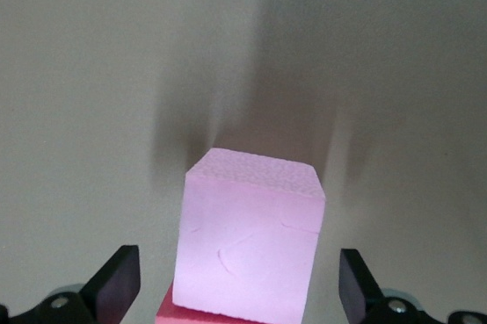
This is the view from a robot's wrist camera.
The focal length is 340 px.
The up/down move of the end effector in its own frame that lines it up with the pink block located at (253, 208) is 3.3 cm up.
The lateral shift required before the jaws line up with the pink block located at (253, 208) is 0.7 cm to the right.
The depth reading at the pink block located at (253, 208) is 14.5 cm.
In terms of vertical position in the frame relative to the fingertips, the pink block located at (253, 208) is further up.
